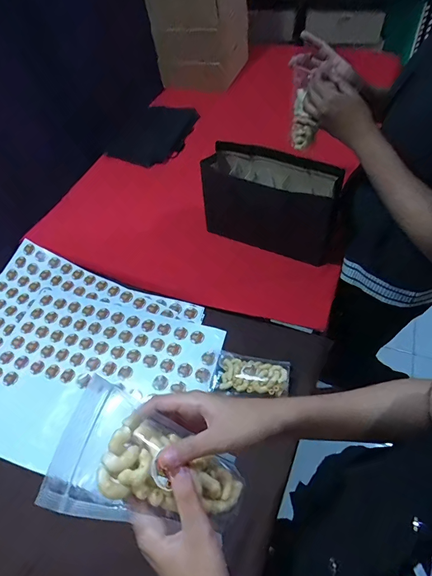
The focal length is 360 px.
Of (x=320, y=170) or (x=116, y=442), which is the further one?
(x=320, y=170)

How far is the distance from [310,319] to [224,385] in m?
0.482

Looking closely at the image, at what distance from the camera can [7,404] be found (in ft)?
2.395

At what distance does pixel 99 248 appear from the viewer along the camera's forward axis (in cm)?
126.2

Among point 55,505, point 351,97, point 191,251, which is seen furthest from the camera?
point 191,251

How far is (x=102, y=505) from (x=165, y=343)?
516 millimetres

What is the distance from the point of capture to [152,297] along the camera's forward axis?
861 millimetres

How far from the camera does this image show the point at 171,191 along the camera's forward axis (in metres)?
1.040

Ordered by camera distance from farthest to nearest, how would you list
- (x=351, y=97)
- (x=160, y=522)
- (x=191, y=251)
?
(x=191, y=251)
(x=351, y=97)
(x=160, y=522)

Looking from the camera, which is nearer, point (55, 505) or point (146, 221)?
point (55, 505)

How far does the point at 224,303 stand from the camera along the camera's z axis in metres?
1.210

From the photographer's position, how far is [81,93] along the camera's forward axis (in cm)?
101.5

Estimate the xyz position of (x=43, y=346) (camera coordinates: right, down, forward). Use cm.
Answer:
(-38.2, 13.0, 80.6)

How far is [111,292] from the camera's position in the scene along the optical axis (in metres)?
0.880

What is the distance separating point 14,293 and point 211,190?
54.9 centimetres

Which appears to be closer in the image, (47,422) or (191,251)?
(47,422)

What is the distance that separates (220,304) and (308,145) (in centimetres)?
61.7

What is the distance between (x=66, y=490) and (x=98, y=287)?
66.5cm

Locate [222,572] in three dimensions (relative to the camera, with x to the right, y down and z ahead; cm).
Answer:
(0.5, 21.7, 27.7)

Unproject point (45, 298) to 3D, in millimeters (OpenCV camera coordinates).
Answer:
(-412, 25, 880)

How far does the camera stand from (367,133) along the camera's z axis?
620mm

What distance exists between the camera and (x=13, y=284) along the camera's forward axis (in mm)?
915

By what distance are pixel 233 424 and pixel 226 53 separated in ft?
4.461
